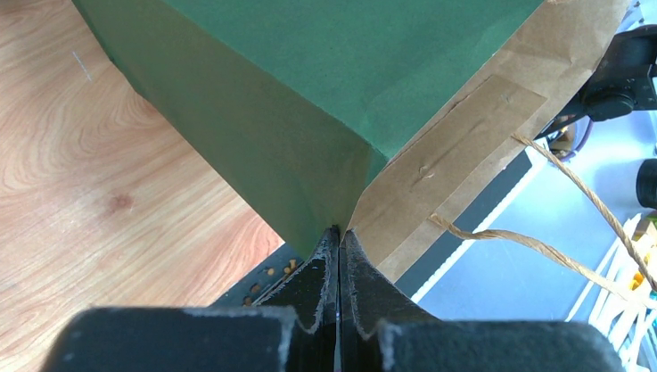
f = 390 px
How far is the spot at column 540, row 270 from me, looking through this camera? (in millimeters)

555mm

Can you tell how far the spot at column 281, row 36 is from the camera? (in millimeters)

109mm

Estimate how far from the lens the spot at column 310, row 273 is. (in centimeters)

10cm

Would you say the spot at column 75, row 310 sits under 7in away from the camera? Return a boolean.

False

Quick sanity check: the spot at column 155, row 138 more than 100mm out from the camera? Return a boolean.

True

